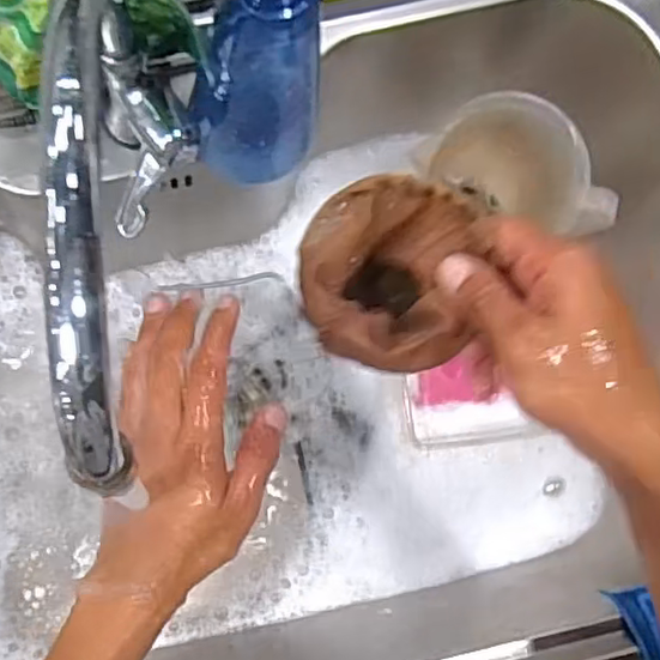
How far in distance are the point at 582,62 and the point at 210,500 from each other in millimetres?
426

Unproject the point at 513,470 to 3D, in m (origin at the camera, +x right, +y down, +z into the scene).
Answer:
(0.166, 0.137, 0.694)

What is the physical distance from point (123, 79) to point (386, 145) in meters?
0.31

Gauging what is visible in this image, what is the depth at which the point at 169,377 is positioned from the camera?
404 millimetres

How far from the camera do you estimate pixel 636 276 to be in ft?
1.98

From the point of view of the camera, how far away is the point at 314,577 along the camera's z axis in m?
0.65

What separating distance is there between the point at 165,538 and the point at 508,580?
0.36m

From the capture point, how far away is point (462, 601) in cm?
59.2

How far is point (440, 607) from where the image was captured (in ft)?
1.93

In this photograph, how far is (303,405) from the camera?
67.6cm

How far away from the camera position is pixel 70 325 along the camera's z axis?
217 mm

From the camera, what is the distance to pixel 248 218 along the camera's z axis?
697 millimetres

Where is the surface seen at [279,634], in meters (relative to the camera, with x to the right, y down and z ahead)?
(-0.046, 0.276, 0.623)

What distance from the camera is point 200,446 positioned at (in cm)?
38.3

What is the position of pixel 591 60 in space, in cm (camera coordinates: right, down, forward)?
(18.1, -18.3, 59.3)

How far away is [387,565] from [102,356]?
0.50 m

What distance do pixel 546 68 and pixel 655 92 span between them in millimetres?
82

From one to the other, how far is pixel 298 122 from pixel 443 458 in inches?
13.15
